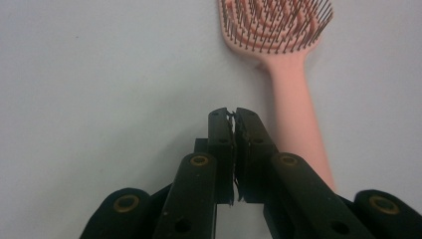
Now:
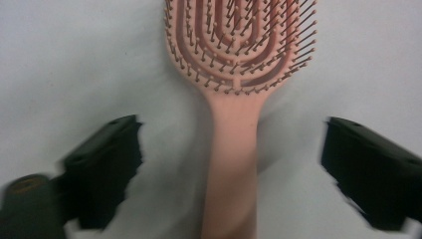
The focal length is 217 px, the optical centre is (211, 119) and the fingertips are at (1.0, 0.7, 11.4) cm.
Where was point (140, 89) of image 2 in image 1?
[209, 72]
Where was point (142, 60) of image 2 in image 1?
[207, 52]
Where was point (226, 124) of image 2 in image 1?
[281, 74]
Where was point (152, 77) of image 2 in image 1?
[216, 63]
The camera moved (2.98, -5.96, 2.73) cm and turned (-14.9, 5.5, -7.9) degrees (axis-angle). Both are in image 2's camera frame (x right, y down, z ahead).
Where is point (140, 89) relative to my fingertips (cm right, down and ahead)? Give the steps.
In image 1: (209, 72)
Lens distortion: small
Without the rotation = (209, 72) rotated by (14.9, -5.5, 7.9) degrees = (198, 6)
Parallax in y = 6 - 89 = -83 px
Pixels from centre = 6 - 119 = -113 px
Depth = (focal length * move down - pixels from centre * move ahead) / parallax = (217 * (-5.96) - (-113) * 2.73) / (-83) = (-1293.32 - (-308.49)) / (-83) = -984.83 / (-83) = 11.9 cm
Right of the camera = (x - centre x) * depth / focal length = (140 - 211) * 11.9 / 217 = -3.9 cm
Down from the camera = (y - centre y) * depth / focal length = (89 - 119) * 11.9 / 217 = -1.6 cm
Offset = (right, down, depth) - fingertips = (-3.9, -1.6, 11.9) - (1.0, 0.7, 11.4) = (-4.9, -2.3, 0.5) cm
Would closing now pinch that exact spot? no
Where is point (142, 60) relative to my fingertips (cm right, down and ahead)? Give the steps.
In image 1: (207, 52)
Lens distortion: small
Without the rotation = (207, 52) rotated by (14.9, -5.5, 7.9) degrees = (199, -19)
Parallax in y = -19 - 60 = -79 px
Pixels from centre = -19 - 119 = -138 px
Depth = (focal length * move down - pixels from centre * move ahead) / parallax = (217 * (-5.96) - (-138) * 2.73) / (-79) = (-1293.32 - (-376.74)) / (-79) = -916.58 / (-79) = 11.6 cm
Right of the camera = (x - centre x) * depth / focal length = (142 - 211) * 11.6 / 217 = -3.7 cm
Down from the camera = (y - centre y) * depth / focal length = (60 - 119) * 11.6 / 217 = -3.2 cm
Offset = (right, down, depth) - fingertips = (-3.7, -3.2, 11.6) - (1.0, 0.7, 11.4) = (-4.7, -3.9, 0.2) cm
Would closing now pinch that exact spot? no
